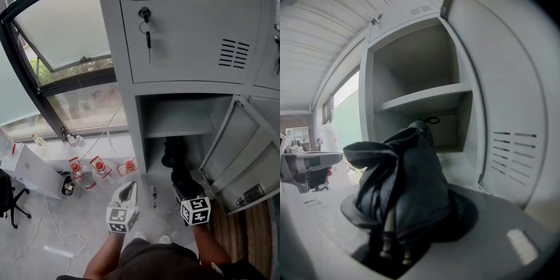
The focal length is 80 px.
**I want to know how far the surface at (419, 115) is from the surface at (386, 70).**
328 millimeters

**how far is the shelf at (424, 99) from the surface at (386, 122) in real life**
181 millimeters

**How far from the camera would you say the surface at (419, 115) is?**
543 millimeters

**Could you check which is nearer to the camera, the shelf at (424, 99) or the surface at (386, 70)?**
the shelf at (424, 99)

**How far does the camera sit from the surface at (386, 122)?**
306 millimeters

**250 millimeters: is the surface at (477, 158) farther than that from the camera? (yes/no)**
no

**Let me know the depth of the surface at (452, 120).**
503 millimeters

